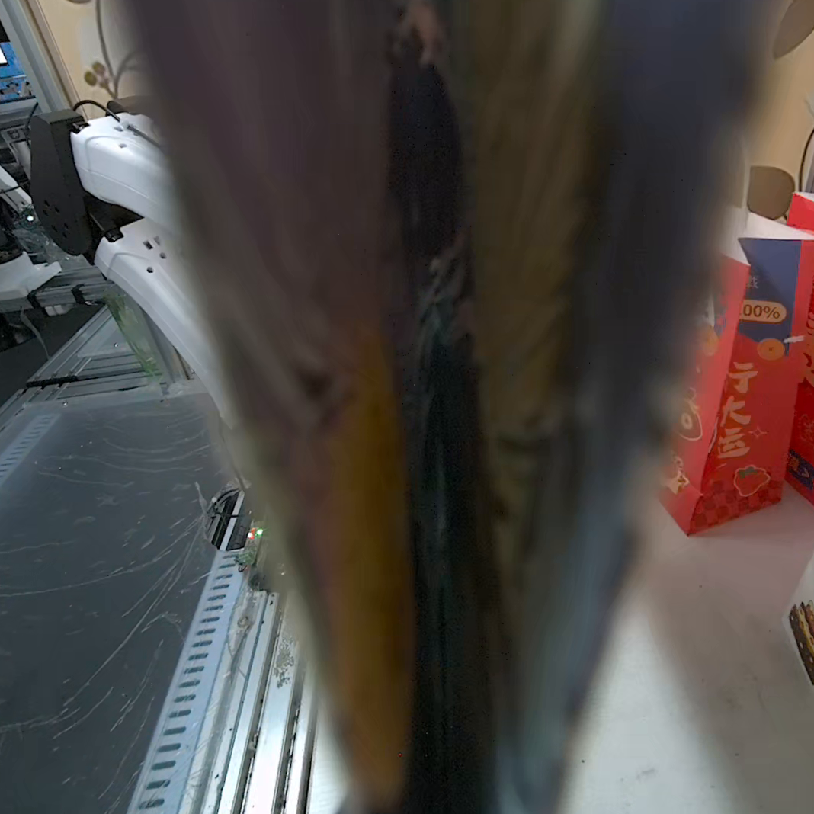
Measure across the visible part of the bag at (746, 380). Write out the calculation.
Actual span ≈ 27.0 cm
Edge pixels: (715, 524), (781, 224)
Span in pixels = √((781 − 715)² + (524 − 224)²) = 307 px
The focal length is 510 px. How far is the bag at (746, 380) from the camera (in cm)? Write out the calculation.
Distance = focal length × actual span ÷ span in pixels = 510 × 27.0 ÷ 307 = 44.9 cm
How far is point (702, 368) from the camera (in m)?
0.438
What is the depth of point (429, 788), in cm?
6.8
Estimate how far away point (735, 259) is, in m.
0.381
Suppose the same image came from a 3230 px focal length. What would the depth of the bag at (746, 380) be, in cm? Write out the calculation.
Distance = focal length × actual span ÷ span in pixels = 3230 × 27.0 ÷ 307 = 284.1 cm
